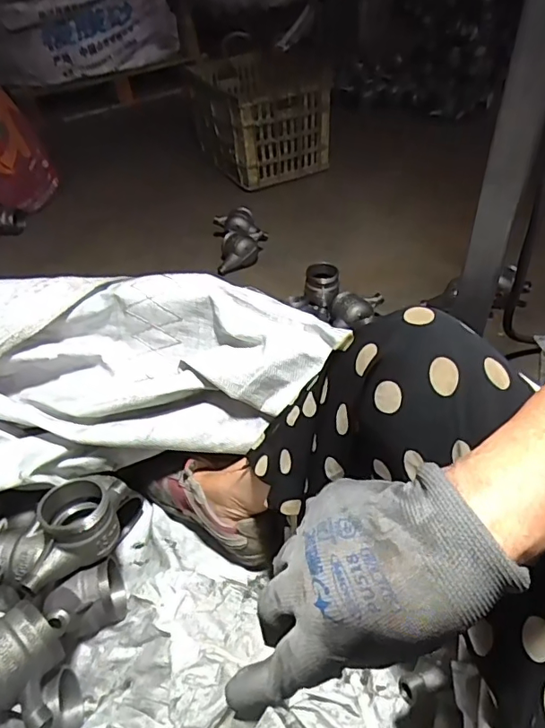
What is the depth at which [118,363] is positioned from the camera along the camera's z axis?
736 millimetres

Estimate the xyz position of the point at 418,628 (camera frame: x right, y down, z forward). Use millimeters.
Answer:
(60, 110, 210)

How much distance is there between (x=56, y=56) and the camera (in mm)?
2038

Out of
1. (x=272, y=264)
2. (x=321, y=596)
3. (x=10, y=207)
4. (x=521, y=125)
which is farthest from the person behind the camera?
(x=10, y=207)

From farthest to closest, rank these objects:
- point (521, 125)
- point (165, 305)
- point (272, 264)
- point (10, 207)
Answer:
1. point (10, 207)
2. point (272, 264)
3. point (165, 305)
4. point (521, 125)

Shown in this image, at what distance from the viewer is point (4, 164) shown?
147.9 centimetres

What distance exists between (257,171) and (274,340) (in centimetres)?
109.7

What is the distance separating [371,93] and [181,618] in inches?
67.91

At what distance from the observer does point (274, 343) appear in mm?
621

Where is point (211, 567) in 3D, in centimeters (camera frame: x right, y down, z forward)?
(-8.1, 27.3, 68.2)

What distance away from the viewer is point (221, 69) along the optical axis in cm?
159.4

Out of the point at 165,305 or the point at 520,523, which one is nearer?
the point at 520,523

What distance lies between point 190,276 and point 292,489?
31.8 centimetres

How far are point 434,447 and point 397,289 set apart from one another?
3.089 ft

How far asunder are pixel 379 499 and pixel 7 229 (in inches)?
64.45

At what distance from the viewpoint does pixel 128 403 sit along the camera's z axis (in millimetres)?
651

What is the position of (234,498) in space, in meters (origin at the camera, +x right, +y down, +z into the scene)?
(-0.048, 0.169, 0.639)

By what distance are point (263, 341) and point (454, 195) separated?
1.415 m

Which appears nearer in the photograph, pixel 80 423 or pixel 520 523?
pixel 520 523

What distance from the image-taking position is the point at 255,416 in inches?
25.48

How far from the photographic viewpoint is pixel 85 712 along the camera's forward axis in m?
0.587

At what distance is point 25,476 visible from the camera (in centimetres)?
65.5
